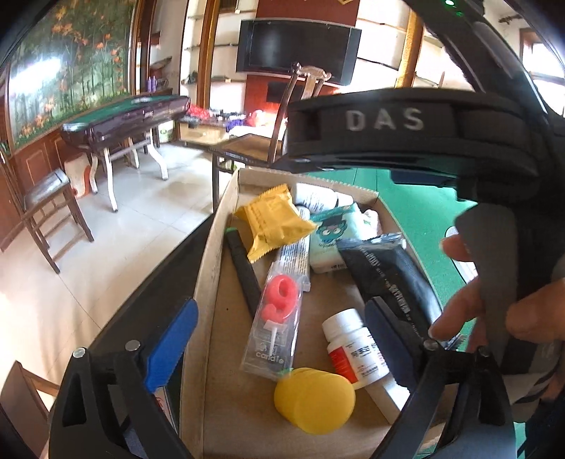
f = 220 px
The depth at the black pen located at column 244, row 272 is 18 centimeters.
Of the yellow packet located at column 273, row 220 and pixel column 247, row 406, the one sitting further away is the yellow packet located at column 273, row 220.
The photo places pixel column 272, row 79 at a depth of 189 centimeters.
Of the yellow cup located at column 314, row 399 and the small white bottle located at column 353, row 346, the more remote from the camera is the small white bottle.
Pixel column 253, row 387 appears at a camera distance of 12 centimeters.
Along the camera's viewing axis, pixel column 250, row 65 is 175 centimeters out.
